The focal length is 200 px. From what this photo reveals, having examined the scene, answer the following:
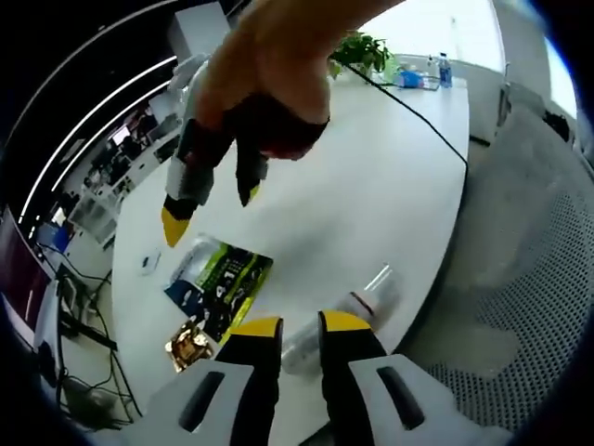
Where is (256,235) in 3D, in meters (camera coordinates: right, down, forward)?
(-0.059, 0.017, 0.259)

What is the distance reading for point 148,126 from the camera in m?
2.729

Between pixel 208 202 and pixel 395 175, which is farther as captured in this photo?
pixel 208 202

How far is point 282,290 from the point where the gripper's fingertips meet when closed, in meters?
0.075

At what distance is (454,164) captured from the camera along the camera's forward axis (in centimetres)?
24.9

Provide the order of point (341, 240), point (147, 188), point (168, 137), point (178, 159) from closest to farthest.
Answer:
point (178, 159)
point (341, 240)
point (147, 188)
point (168, 137)

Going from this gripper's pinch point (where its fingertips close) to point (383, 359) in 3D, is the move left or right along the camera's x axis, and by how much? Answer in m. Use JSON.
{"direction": "right", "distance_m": 0.035}

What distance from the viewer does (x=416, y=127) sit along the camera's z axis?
359 millimetres

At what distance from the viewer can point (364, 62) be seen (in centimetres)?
70.7

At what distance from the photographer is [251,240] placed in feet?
0.843

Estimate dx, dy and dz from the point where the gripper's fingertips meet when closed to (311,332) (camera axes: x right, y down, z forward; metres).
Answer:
(0.011, 0.033, 0.009)

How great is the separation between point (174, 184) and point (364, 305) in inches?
6.81

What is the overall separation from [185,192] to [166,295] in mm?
197

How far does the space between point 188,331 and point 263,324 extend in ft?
0.535

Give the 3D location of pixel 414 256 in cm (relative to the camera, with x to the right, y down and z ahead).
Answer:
(11.7, 3.5, 17.7)

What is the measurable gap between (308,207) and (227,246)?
0.406ft

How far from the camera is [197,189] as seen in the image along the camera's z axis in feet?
0.450

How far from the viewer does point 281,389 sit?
0.410 feet

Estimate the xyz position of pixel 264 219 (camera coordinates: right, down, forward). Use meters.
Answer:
(-0.050, -0.005, 0.276)

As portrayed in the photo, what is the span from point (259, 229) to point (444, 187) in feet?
0.894

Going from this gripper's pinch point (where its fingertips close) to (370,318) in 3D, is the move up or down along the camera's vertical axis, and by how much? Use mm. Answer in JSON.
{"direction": "down", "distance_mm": 24}

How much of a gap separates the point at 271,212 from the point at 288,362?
20.5 cm

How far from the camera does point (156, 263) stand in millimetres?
284

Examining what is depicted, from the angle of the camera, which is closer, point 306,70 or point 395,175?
point 306,70

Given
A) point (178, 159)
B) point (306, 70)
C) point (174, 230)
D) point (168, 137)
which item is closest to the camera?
point (306, 70)

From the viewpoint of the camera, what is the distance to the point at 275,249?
235 millimetres
